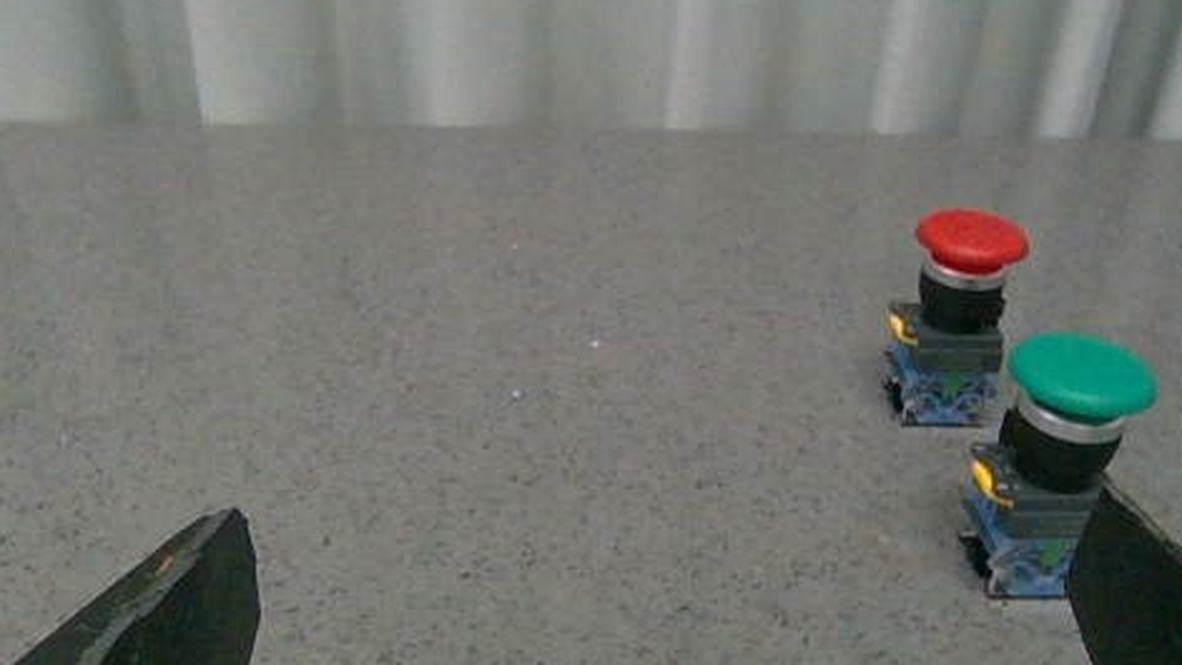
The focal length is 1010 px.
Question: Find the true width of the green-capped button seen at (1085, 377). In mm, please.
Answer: about 36 millimetres

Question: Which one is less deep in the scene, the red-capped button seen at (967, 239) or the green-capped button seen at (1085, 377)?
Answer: the green-capped button

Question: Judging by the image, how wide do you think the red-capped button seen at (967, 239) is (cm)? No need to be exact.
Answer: about 4 centimetres

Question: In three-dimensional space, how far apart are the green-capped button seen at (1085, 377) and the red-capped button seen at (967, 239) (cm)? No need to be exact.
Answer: about 9 centimetres

